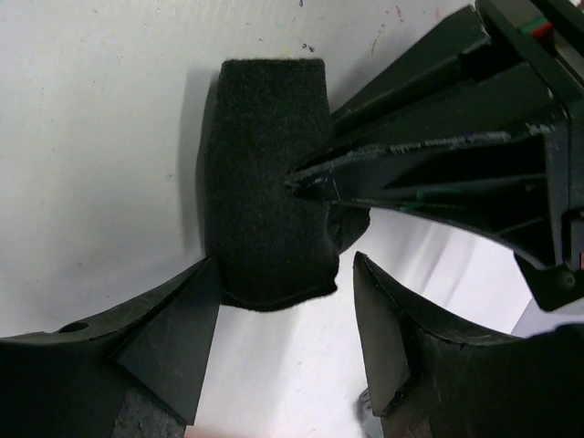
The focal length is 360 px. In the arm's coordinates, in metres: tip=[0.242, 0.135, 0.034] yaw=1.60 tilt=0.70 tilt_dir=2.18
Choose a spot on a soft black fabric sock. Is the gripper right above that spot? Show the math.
Soft black fabric sock: pixel (270, 241)
Spot straight below the gripper: (286, 261)
Error right in the image ≈ -0.011 m
Error up in the image ≈ 0.016 m
Image right, in the arm's axes = (cos(yaw), sin(yaw)) = (cos(1.60), sin(1.60)) = (-0.029, 1.000)
Image up, in the arm's axes = (-sin(yaw), cos(yaw)) = (-1.000, -0.029)
Move = error right × image right + error up × image up = -0.011 × (-0.029, 1.000) + 0.016 × (-1.000, -0.029) = (-0.016, -0.011) m
Target = tip + move = (0.242, 0.135) + (-0.016, -0.011) = (0.226, 0.124) m
Length of the move = √((-0.016)² + (-0.011)²) = 0.019 m
Lined up (within 0.02 m)? 0.019 < 0.02, so yes
